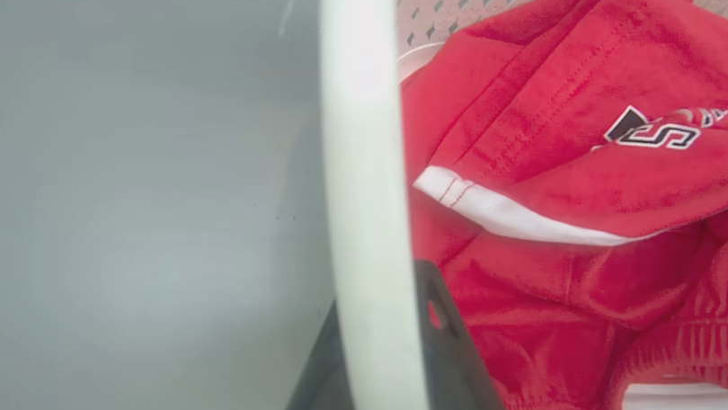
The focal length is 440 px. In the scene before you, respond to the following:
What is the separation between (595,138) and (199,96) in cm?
18.6

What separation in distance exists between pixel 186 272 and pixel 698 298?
21.9 centimetres

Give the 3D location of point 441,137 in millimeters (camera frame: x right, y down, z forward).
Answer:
(35, -31, 200)

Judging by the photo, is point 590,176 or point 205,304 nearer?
point 590,176

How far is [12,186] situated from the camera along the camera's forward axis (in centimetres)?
21.2

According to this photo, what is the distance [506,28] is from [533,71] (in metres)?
0.033

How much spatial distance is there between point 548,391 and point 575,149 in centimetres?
10.3

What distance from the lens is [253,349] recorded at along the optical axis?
0.216 metres

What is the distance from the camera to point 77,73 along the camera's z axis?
222 millimetres

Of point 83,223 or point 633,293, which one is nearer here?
point 633,293

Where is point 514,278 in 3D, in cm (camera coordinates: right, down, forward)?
(6.4, 3.1, 18.1)

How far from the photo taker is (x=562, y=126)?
182 mm

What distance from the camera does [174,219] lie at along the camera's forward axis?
0.719 feet

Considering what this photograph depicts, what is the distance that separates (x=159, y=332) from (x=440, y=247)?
0.140 metres

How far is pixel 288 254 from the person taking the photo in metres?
0.224

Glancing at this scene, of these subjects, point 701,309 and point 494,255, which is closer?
point 701,309

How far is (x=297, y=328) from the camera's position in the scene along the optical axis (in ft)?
0.721

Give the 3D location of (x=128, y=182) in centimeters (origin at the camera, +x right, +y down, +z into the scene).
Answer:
(-11.2, -1.0, 21.9)

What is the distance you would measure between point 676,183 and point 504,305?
8.3 centimetres

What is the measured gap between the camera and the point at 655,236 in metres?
0.160

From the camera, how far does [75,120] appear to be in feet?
0.719
